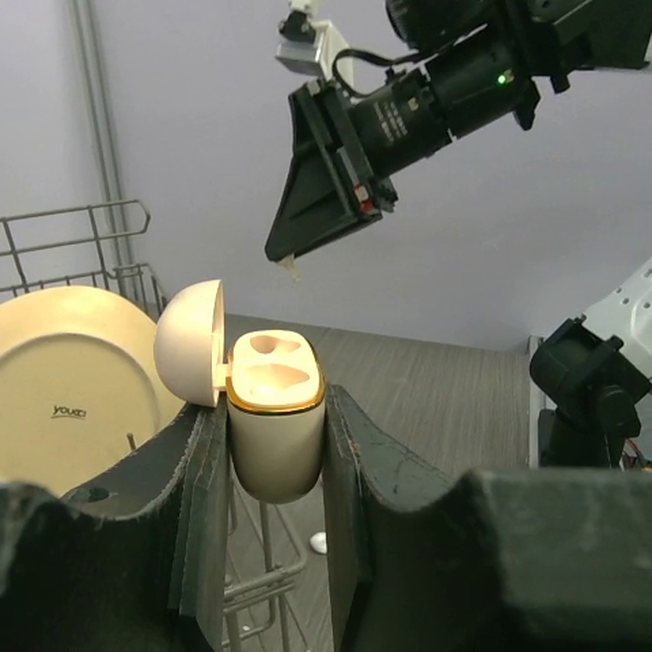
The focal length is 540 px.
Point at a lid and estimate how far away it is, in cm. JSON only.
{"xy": [189, 336], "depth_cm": 11.4}
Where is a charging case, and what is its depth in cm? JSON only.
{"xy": [270, 379], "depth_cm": 11.9}
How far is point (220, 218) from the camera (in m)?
0.899
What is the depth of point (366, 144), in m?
0.361
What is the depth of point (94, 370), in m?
0.406
